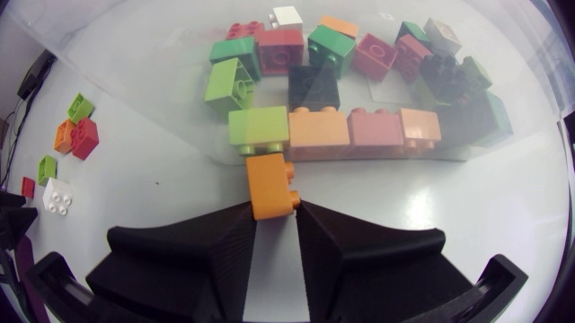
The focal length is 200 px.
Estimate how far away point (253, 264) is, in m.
0.112
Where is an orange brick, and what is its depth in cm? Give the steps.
Pixel: (272, 183)
Opposite edges: (267, 154), (277, 216)
Size in the image = sqrt((277 - 267)**2 + (216 - 154)**2) = 63 px
True size ~ 3.1 cm
Distance from the camera = focal length * true size / size in the image = 200 * 3.1 / 63 = 9.8 cm
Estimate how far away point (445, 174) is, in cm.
12.5
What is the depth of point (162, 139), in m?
0.146
